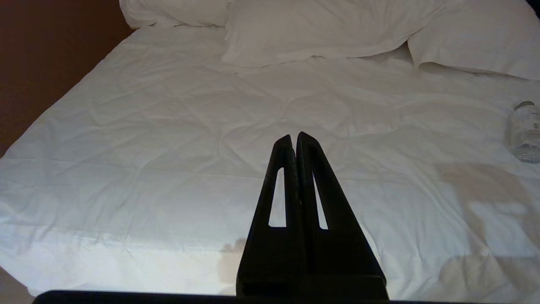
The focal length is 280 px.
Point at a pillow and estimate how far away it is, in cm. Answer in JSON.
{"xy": [282, 31], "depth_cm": 88.8}
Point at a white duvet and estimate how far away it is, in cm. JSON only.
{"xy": [133, 168], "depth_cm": 58.3}
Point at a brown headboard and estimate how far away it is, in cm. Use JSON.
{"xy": [60, 34], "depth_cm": 149.7}
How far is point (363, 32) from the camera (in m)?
0.887
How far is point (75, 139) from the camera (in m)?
0.646
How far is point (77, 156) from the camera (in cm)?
60.6
